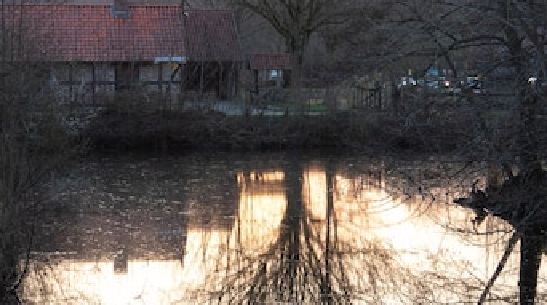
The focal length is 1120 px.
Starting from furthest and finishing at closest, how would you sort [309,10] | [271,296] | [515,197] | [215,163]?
1. [309,10]
2. [215,163]
3. [515,197]
4. [271,296]

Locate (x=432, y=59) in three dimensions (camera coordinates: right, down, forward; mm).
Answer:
(2250, -1311, 15789)

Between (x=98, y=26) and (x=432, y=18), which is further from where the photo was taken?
(x=98, y=26)

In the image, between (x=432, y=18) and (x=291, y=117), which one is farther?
(x=291, y=117)

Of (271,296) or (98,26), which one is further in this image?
(98,26)

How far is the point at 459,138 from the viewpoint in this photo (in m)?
16.4

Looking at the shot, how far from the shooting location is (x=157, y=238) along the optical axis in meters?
15.4

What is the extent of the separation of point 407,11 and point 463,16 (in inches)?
31.2

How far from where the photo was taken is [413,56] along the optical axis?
15.8 m

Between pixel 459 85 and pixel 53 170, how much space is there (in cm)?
573

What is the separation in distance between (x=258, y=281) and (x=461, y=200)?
7.37 metres

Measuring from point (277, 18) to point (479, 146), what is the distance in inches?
912

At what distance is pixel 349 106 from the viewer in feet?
101

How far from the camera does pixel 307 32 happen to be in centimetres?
3704

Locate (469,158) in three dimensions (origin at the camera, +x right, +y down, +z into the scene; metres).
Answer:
(2.61, 0.08, 14.91)

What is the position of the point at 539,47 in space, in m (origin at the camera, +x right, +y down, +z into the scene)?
(3.24, -1.29, 13.58)

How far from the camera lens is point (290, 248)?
15053mm

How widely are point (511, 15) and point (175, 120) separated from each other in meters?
16.6

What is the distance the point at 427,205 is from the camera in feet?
63.1

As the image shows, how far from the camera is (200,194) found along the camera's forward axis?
817 inches

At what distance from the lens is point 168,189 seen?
69.4 feet

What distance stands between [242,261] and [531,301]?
3951 millimetres

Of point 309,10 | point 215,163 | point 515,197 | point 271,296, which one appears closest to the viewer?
point 271,296
